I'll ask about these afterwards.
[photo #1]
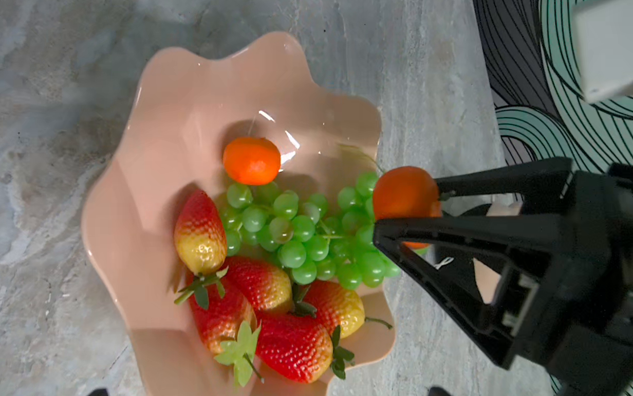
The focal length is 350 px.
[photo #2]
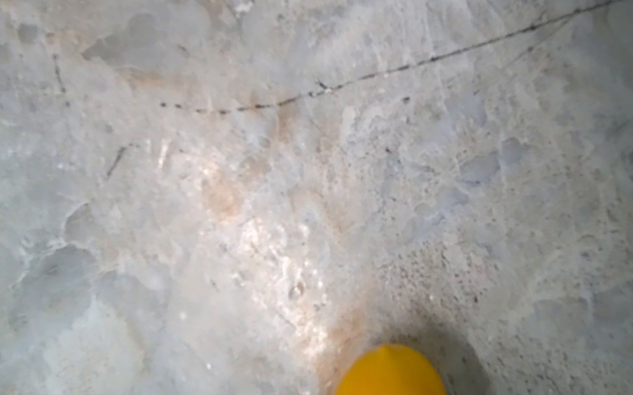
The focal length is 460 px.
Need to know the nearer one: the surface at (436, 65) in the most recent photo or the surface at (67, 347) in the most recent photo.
the surface at (436, 65) in the most recent photo

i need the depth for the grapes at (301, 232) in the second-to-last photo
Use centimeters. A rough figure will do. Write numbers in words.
twenty-five centimetres

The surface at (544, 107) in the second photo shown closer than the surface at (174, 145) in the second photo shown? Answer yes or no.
yes

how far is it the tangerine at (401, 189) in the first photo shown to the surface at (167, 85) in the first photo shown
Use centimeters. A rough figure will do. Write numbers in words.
fifteen centimetres

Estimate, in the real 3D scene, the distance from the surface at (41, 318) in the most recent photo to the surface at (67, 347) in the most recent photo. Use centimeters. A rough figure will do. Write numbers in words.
one centimetre

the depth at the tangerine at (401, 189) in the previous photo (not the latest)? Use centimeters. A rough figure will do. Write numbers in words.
nineteen centimetres

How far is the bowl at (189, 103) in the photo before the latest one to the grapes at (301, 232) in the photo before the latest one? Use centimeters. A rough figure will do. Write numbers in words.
eleven centimetres

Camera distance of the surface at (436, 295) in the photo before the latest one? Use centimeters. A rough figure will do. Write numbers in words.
nineteen centimetres

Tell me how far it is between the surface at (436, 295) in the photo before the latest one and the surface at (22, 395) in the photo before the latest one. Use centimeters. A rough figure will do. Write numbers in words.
twenty-four centimetres

